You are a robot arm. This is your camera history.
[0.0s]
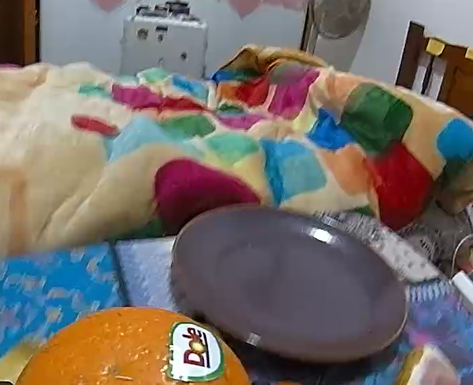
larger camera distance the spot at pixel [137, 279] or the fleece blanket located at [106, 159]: fleece blanket located at [106, 159]
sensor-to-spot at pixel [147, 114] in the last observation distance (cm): 82.0
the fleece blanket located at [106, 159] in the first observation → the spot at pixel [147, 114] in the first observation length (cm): 28.2
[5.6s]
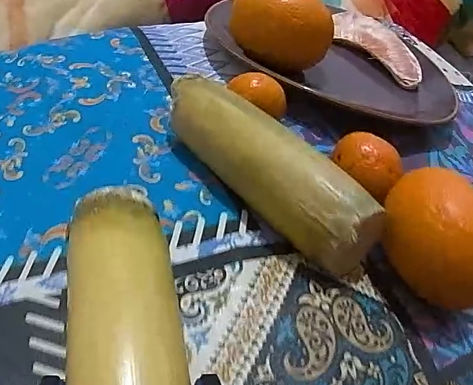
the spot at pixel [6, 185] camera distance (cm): 17.0
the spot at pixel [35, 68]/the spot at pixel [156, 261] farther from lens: spot at pixel [35, 68]
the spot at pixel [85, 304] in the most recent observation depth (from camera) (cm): 11.0
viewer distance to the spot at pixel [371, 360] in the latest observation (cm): 14.1
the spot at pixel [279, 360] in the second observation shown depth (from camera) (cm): 13.6
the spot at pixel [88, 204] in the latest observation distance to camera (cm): 14.1
